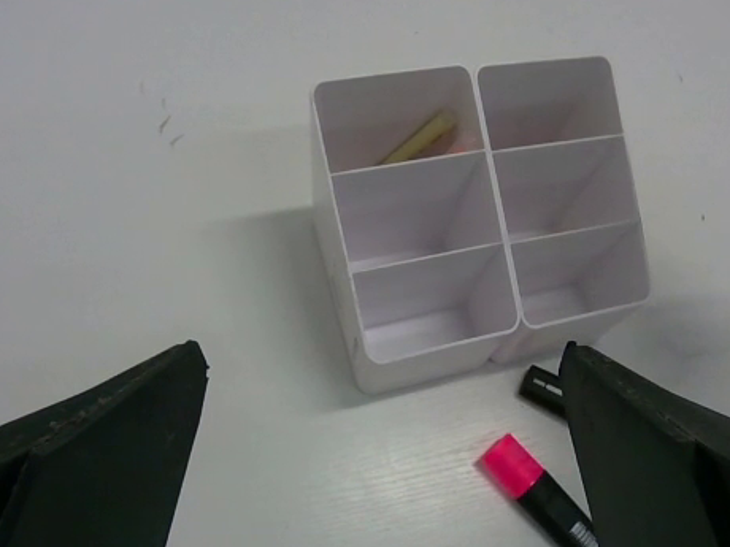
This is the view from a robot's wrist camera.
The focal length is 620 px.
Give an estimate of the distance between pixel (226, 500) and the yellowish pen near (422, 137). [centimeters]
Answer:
25.0cm
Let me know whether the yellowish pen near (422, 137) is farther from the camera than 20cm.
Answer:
Yes
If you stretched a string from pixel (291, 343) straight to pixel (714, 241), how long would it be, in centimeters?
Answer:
35.4cm
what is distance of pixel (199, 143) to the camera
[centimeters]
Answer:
47.7cm
